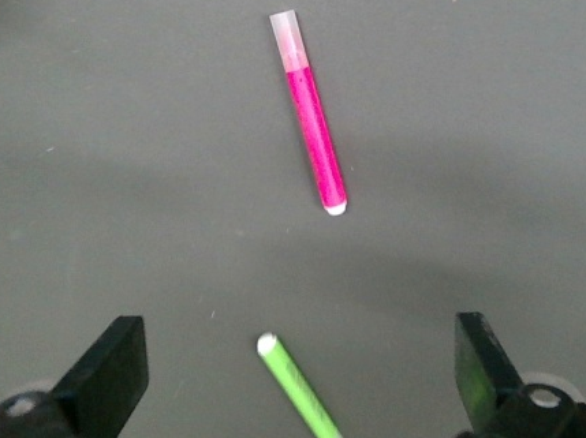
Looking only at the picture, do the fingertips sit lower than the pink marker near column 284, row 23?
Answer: yes
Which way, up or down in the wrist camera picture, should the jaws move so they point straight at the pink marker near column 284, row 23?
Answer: up
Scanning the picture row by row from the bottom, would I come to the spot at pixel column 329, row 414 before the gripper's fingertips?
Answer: yes
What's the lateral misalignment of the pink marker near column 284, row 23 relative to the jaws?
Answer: 21 millimeters left
